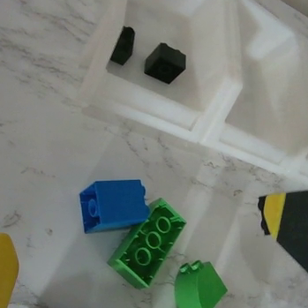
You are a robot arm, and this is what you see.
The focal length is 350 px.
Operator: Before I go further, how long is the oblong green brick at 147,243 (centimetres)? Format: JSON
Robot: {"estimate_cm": 6.7}
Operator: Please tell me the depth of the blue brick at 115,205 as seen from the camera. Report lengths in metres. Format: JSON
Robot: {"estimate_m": 0.248}
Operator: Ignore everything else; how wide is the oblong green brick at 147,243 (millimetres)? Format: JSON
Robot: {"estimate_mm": 34}
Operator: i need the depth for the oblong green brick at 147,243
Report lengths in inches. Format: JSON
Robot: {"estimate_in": 10.4}
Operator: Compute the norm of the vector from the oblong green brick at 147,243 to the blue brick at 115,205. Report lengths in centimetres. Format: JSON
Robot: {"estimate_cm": 4.2}
